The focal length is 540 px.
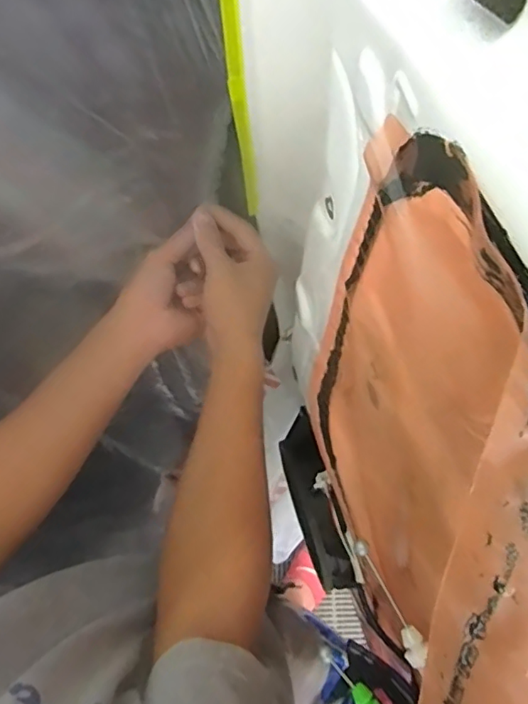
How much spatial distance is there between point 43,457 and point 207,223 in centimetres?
24.8

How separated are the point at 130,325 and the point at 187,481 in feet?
0.468

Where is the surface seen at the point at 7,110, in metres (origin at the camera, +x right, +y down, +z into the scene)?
(-0.153, -0.144, 0.331)

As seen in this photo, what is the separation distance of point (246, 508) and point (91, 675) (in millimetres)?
155

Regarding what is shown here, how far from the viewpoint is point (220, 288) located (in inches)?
19.40

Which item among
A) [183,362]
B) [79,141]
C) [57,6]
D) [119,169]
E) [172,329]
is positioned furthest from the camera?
[183,362]

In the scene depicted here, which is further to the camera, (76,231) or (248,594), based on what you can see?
(76,231)

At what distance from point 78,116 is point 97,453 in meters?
0.332

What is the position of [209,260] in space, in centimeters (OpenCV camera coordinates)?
(-4.9, -8.3, 49.9)

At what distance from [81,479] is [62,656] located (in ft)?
0.783

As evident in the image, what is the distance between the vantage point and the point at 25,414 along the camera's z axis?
42.7cm

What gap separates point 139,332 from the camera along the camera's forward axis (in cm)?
47.6

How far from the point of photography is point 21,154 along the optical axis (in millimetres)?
357

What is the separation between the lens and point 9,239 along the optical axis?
398 mm

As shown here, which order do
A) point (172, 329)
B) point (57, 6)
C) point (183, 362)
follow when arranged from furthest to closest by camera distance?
point (183, 362) → point (172, 329) → point (57, 6)

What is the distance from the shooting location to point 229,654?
340 millimetres

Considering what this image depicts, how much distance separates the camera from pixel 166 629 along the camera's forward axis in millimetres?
393

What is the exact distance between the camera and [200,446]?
456 mm

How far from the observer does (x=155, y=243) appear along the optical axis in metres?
0.516

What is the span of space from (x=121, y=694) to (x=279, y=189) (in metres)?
0.412

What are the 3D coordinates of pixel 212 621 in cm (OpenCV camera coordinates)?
(-3.7, 19.6, 38.9)

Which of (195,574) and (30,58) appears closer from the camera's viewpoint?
(30,58)

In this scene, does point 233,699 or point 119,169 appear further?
point 119,169
